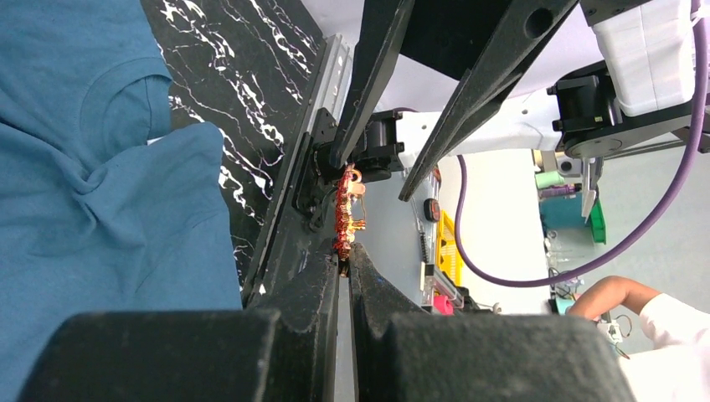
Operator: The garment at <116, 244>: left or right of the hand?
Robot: left
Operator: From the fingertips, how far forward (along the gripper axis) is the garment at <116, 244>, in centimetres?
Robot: ~7 centimetres
